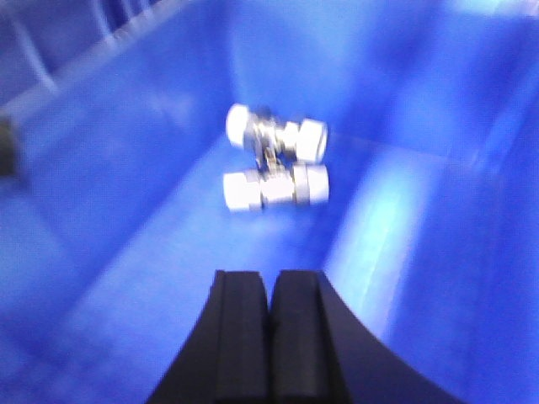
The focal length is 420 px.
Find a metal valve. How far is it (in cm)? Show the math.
Position in the image: (253, 132)
Edges: (226, 130), (324, 151)
Span in pixels = √((324 - 226)² + (151 - 130)²) = 100 px
Real span ≈ 10.7 cm
Depth = focal length × real span / span in pixels = 420 × 10.7 / 100 = 44.9 cm
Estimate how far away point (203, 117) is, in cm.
41.2
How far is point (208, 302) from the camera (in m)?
0.10
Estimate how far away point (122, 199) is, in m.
0.33
